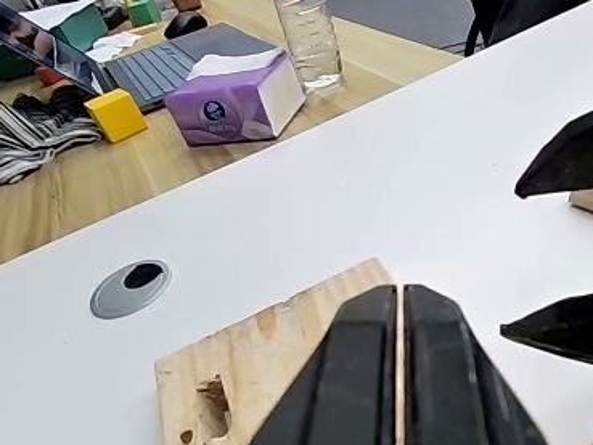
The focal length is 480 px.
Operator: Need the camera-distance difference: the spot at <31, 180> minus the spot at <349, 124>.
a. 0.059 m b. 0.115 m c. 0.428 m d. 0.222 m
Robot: b
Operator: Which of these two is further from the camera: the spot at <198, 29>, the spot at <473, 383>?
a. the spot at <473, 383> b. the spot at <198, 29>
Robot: b
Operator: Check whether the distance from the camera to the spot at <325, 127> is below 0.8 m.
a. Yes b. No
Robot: a
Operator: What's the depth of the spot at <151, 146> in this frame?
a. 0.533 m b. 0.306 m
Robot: a
